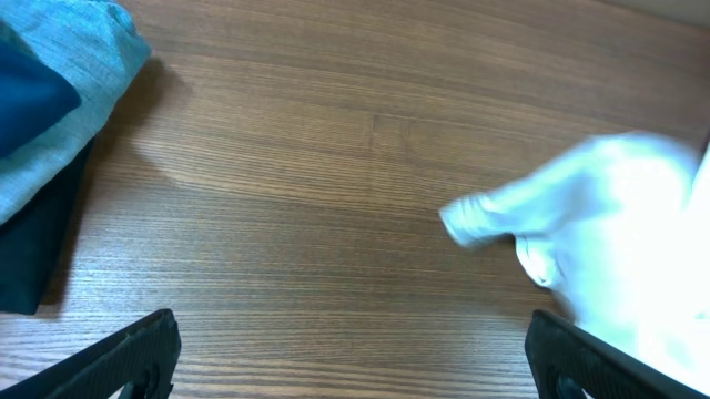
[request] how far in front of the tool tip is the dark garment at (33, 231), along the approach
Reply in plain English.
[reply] 118 millimetres more.
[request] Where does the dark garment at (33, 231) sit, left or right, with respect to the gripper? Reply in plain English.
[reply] Pretty sure it's left.
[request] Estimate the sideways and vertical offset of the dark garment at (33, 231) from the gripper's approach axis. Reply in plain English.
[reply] You'd move 198 millimetres to the left and 42 millimetres down.
